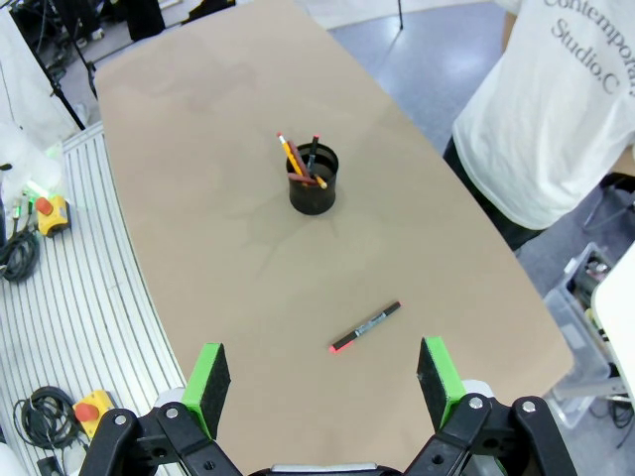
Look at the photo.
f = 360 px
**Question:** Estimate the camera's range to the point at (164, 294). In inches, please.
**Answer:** The depth is 22.5 inches.

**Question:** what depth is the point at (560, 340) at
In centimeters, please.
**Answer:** Estimated at 54.0 centimeters.

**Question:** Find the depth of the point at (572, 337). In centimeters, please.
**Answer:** I'd say 136.0 centimeters.

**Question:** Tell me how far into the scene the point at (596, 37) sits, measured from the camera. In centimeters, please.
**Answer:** It's 36.0 centimeters away.

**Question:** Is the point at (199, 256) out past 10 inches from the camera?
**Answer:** Yes

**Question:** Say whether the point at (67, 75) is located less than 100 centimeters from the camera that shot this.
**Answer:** No

